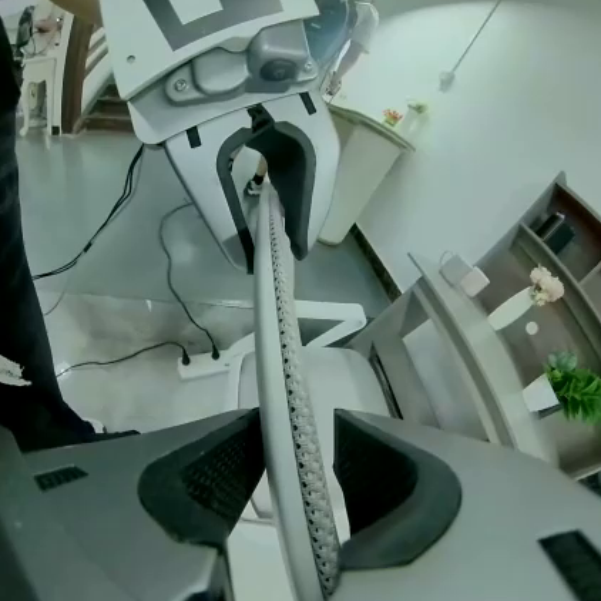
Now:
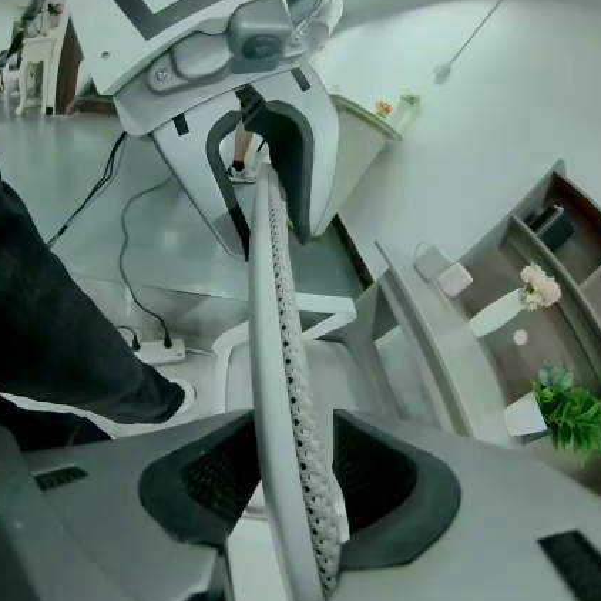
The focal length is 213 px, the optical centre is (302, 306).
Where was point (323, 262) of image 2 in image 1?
[345, 268]
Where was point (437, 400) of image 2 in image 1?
[470, 384]
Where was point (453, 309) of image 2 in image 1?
[474, 307]
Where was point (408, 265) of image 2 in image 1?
[435, 272]
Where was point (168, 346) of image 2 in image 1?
[216, 358]
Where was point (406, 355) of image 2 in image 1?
[434, 349]
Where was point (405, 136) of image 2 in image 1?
[415, 145]
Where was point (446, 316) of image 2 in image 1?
[469, 314]
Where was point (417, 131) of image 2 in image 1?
[426, 140]
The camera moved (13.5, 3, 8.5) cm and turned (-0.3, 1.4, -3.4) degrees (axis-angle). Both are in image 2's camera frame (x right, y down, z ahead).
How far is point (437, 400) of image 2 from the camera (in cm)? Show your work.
In image 1: (470, 384)
Lens distortion: too large to triangulate
Depth by eye ~ 41.3 cm
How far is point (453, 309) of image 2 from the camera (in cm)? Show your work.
In image 1: (474, 307)
Lens distortion: too large to triangulate
Depth by eye ~ 59.7 cm
